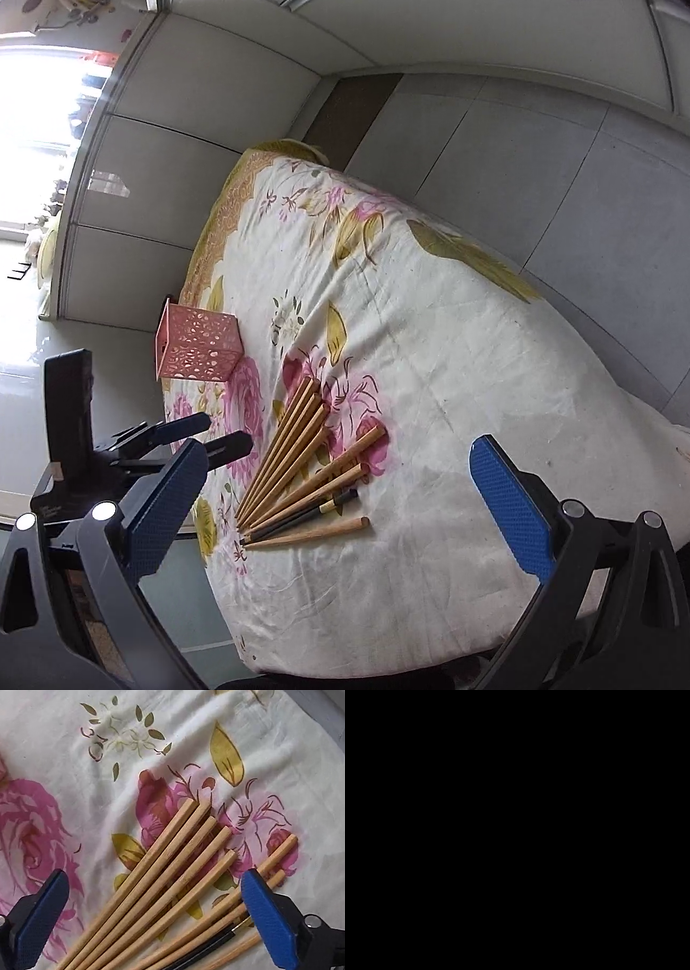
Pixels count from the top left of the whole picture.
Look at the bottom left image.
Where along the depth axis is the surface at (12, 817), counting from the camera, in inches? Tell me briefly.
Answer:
The camera sees the surface at (12, 817) at a depth of 6.8 inches.
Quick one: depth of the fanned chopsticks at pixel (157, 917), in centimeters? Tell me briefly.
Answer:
In camera coordinates, the fanned chopsticks at pixel (157, 917) has a depth of 18.1 centimeters.
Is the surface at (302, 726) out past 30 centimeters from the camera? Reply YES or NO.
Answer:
NO
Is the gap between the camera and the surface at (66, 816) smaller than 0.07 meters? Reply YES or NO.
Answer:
NO
